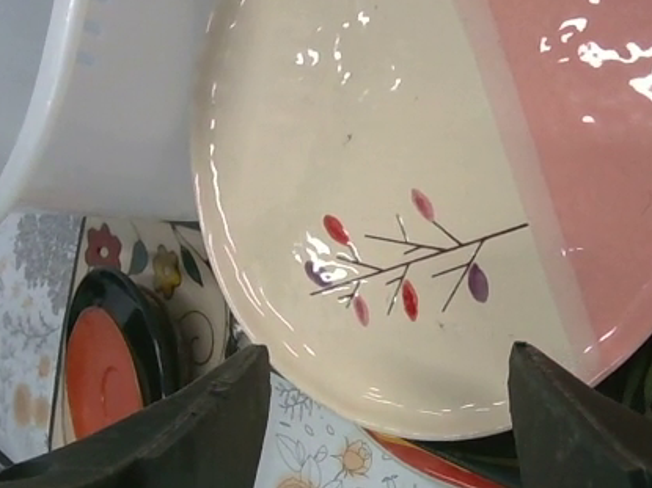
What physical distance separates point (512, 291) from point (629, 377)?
0.141 feet

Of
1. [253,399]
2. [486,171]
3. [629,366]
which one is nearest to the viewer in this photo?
[253,399]

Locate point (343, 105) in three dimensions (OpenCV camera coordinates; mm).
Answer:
(7, -50, 228)

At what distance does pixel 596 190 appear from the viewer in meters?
0.171

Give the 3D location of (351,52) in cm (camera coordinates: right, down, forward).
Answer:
(0.9, -6.8, 22.4)

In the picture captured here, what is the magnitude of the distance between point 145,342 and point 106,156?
131 mm

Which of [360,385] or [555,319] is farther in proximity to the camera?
[360,385]

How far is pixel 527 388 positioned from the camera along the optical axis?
122 millimetres

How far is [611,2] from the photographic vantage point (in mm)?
166

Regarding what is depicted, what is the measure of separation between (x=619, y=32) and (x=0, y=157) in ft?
1.208

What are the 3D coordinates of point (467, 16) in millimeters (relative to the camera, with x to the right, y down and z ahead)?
(45, -72, 195)

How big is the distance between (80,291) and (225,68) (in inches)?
8.88

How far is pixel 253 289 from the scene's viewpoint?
10.23 inches

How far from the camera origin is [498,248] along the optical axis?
7.55 inches

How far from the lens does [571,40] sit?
6.86 inches

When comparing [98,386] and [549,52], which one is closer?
[549,52]

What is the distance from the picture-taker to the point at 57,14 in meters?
0.218

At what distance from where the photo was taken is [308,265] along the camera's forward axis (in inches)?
9.56

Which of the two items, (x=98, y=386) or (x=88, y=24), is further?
(x=98, y=386)

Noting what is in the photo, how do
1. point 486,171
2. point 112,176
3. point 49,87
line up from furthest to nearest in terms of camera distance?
1. point 112,176
2. point 49,87
3. point 486,171

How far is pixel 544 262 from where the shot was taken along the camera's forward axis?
182 millimetres

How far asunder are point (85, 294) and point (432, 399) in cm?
28.8

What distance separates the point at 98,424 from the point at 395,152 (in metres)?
0.300
